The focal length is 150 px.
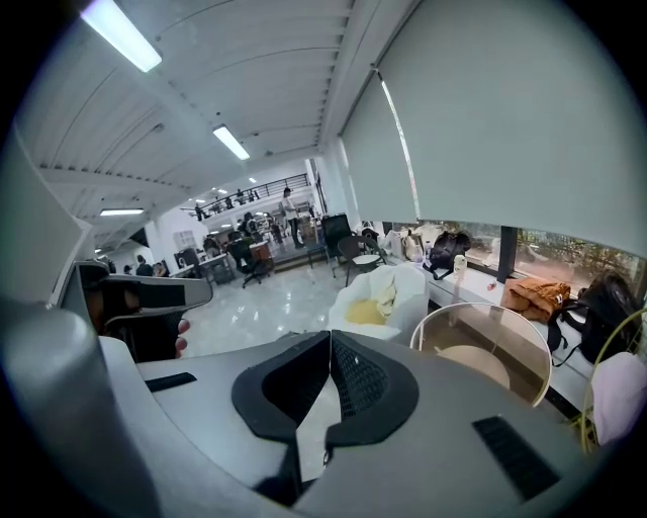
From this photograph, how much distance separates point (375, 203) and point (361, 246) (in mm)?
697

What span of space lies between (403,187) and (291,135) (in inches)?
105.01

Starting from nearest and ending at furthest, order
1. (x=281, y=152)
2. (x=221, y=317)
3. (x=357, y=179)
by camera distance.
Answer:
(x=221, y=317) → (x=357, y=179) → (x=281, y=152)

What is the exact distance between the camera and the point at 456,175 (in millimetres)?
810

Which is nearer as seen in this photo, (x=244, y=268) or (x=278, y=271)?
(x=244, y=268)

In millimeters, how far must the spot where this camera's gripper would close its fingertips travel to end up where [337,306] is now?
1311

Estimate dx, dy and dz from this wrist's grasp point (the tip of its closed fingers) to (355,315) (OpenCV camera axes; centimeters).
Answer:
(19.9, 38.5, 107.0)

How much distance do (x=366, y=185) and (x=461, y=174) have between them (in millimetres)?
1617

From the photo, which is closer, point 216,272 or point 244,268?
point 244,268

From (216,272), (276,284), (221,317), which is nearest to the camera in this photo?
(221,317)

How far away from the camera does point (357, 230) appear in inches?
104.06

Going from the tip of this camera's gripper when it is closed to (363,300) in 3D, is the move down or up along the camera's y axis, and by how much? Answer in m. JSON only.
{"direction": "down", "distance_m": 0.310}

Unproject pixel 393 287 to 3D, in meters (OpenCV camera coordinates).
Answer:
(0.476, 0.210, 1.110)

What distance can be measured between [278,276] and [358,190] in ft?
7.744

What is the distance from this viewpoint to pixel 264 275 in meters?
3.533

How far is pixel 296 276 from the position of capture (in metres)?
2.953

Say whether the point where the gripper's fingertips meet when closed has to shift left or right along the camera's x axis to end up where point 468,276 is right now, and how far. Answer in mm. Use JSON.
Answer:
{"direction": "right", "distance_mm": 1009}

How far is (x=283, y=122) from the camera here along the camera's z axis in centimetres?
210.0

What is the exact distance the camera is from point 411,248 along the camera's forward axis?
4.712 feet

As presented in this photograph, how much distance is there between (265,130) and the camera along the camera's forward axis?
2129mm

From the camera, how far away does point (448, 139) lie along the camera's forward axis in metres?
0.734

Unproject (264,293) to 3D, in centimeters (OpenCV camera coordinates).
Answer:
(-117.2, 58.9, 252.3)

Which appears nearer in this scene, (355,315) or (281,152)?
(355,315)

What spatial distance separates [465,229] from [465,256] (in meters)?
0.247

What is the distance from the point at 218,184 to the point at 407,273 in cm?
463.7

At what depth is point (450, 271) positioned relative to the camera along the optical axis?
104.5 centimetres

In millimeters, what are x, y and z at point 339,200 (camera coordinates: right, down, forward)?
(179, -1339, 3307)
